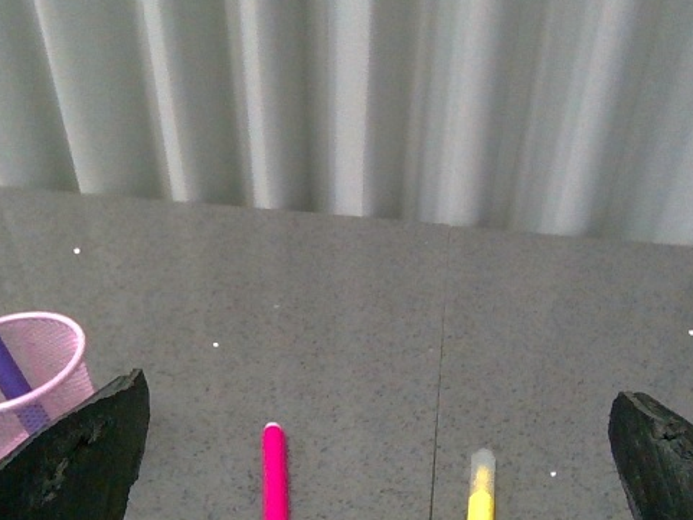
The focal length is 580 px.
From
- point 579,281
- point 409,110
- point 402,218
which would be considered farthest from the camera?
point 402,218

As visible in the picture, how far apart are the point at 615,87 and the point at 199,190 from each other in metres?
0.499

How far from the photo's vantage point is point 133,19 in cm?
67.3

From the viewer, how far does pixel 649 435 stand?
88 mm

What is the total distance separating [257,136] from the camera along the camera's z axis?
2.268 ft

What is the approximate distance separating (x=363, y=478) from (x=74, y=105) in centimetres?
58.1

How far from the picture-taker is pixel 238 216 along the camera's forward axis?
27.17 inches

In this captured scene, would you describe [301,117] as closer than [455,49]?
No

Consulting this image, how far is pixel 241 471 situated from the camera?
0.366m

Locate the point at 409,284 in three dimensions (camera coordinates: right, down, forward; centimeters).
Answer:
(6.2, 2.4, 56.5)

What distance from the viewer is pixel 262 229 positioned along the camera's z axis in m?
0.661

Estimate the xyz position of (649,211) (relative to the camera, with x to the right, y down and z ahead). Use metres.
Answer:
(0.341, -0.055, 0.653)

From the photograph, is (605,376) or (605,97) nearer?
(605,376)

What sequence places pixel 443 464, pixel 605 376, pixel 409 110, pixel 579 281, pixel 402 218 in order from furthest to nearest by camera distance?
pixel 402 218 > pixel 409 110 > pixel 579 281 > pixel 605 376 > pixel 443 464

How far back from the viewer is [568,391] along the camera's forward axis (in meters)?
0.436

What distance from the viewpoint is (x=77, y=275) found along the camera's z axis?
1.884 ft

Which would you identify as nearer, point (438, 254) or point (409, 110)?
point (438, 254)

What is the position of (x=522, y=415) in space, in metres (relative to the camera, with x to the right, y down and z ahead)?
(0.126, 0.112, 0.412)

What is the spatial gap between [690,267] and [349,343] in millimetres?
385

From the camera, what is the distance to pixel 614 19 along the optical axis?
55.5 cm

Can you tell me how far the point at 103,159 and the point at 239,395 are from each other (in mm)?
457

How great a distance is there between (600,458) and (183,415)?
288mm

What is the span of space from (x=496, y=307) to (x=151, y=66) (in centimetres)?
49.4
